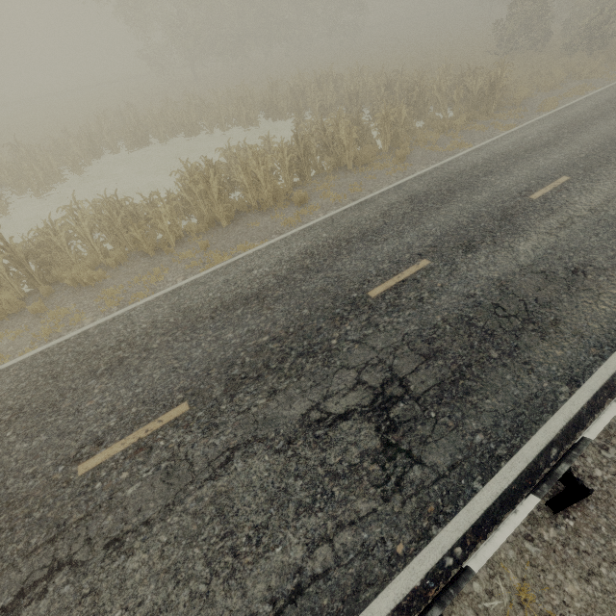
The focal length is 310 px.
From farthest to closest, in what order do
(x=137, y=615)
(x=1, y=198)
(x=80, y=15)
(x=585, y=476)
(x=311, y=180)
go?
(x=80, y=15)
(x=1, y=198)
(x=311, y=180)
(x=585, y=476)
(x=137, y=615)

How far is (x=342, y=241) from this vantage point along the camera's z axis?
8.23 m

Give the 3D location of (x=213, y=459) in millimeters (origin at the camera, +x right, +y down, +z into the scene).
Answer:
(-1402, 2242, 4555)

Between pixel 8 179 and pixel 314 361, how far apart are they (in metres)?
19.0

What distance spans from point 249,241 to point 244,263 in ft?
4.57

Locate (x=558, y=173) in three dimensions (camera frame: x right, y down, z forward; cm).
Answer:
(750, -402, 921)

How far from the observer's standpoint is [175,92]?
30859 millimetres

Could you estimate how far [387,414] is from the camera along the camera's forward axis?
4.74m

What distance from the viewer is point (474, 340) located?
5.48 metres

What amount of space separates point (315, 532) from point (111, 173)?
20946 mm

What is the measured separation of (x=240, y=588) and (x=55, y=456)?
3608 mm

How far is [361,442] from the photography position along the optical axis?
14.8 feet

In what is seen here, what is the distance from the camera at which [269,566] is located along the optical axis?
3.64 m

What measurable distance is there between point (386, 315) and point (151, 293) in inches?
235

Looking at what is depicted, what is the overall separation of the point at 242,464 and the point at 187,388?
1.78 m

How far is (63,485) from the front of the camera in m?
4.55

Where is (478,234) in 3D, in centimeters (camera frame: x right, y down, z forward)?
(421, -182, 759)

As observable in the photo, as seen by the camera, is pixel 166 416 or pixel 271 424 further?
pixel 166 416

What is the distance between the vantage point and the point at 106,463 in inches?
185

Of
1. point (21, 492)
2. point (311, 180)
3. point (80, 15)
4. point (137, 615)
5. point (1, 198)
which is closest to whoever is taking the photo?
point (137, 615)

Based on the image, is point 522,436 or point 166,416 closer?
point 522,436

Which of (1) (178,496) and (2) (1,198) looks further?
(2) (1,198)
